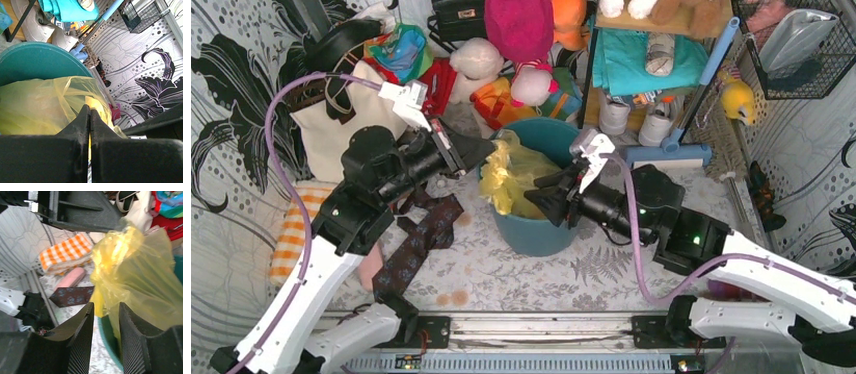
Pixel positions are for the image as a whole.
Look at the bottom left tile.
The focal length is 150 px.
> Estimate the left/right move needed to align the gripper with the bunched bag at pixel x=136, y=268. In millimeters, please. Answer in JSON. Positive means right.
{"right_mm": 34}
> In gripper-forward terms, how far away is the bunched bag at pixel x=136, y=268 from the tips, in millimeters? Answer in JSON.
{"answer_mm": 41}
